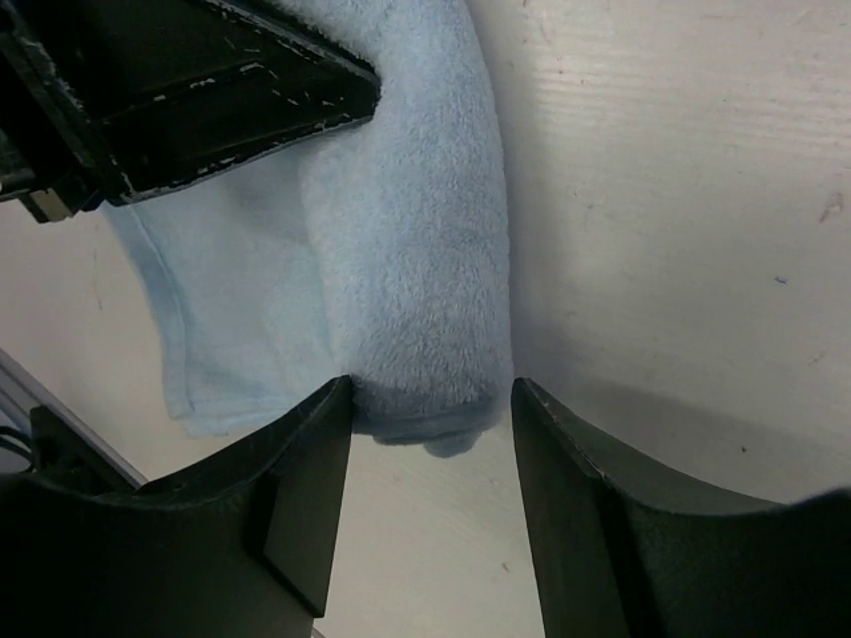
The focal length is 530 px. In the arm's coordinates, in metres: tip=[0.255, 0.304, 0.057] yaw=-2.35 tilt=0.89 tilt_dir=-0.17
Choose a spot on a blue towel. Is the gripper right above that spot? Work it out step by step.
Blue towel: pixel (347, 253)
Spot straight below the gripper: (431, 390)
Gap right in the image: about -0.028 m
Gap up in the image: about 0.037 m
Image right, in the arm's axes = (cos(yaw), sin(yaw)) = (cos(-2.35), sin(-2.35)) = (-0.703, -0.711)
Image up, in the arm's axes = (-sin(yaw), cos(yaw)) = (0.711, -0.703)
Move = gap right * image right + gap up * image up = -0.028 * (-0.703, -0.711) + 0.037 * (0.711, -0.703) = (0.046, -0.006) m
Goal = tip + move = (0.255, 0.304) + (0.046, -0.006) = (0.301, 0.298) m
Distance to move = sqrt(0.046^2 + (-0.006)^2) = 0.046 m
Lined up (within 0.02 m)? 0.046 >= 0.02, so no
